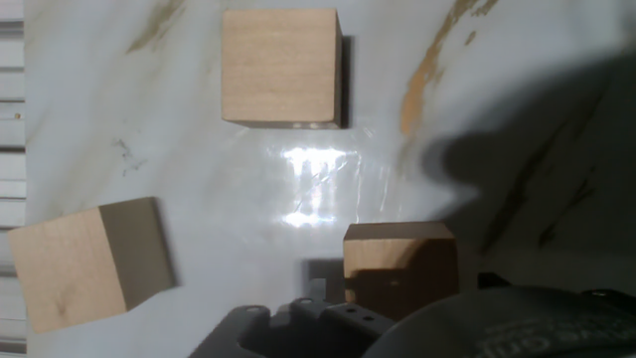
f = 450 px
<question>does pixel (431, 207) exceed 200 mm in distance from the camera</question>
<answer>yes</answer>
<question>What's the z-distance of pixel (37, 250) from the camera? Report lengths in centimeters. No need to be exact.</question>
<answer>21 cm</answer>
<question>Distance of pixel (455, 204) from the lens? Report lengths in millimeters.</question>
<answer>236 mm</answer>
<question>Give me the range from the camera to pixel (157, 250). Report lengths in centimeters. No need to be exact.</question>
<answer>24 cm</answer>
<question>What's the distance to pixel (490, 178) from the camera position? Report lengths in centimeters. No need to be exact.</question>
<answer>23 cm</answer>
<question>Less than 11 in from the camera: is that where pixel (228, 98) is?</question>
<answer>yes</answer>
